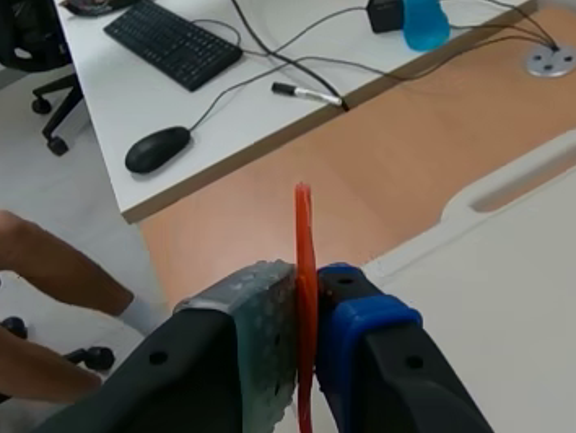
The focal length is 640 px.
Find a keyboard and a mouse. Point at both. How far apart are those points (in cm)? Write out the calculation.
Keyboard: at (183, 49), depth: about 110.8 cm
Mouse: at (165, 145), depth: about 92.5 cm
Difference across the image: about 20.7 cm
Depth difference = 110.8 - 92.5 = 18.3 cm
Straight-line distance = sqrt(difference across the image^2 + depth difference^2) = sqrt(20.7^2 + 18.3^2) = 27.6 cm
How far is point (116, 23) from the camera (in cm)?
125.5
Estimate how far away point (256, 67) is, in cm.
102.7
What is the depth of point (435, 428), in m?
0.075
